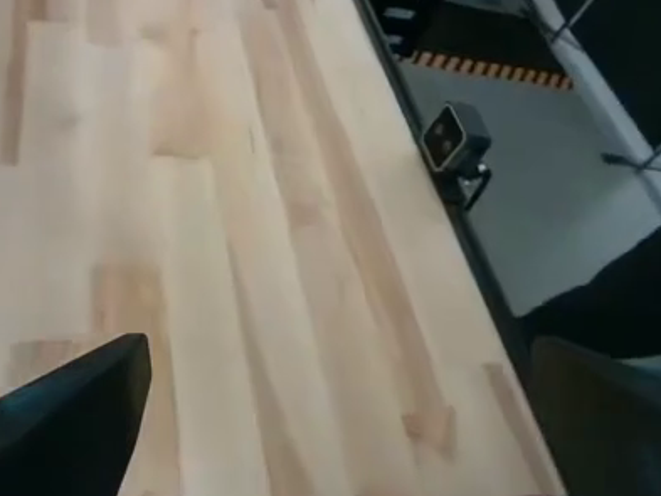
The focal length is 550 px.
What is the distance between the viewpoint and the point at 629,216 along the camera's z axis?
2161 millimetres

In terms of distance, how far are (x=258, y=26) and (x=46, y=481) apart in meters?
0.514

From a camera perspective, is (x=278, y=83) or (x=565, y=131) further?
(x=565, y=131)

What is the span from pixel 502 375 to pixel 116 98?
0.346 metres

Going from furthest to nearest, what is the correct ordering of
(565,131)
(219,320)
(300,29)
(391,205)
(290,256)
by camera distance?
(565,131) → (300,29) → (391,205) → (290,256) → (219,320)

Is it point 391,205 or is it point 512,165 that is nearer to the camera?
point 391,205

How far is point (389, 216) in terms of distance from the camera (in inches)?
16.97

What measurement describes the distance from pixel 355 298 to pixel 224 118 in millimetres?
181

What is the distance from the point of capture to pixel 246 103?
45.2 centimetres

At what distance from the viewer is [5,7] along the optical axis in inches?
16.64

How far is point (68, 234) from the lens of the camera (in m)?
0.328

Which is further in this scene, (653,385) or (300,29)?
(300,29)

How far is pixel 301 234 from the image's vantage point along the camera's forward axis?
1.284ft

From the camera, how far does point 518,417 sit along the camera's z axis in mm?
364

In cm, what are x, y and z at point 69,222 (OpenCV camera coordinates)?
(-16.5, -1.6, 33.3)

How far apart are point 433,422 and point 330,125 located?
259 mm

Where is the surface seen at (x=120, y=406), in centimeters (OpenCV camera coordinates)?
(-3.5, 2.6, 8.8)

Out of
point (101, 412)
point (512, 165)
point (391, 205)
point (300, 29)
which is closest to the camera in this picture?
point (101, 412)

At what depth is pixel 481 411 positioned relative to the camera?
14.04 inches

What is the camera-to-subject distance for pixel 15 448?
0.199ft

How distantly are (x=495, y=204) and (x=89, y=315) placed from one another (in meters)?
1.784

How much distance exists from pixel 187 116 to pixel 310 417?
0.248 metres

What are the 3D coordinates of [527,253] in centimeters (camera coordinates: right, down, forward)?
(64.4, 1.8, 184.1)
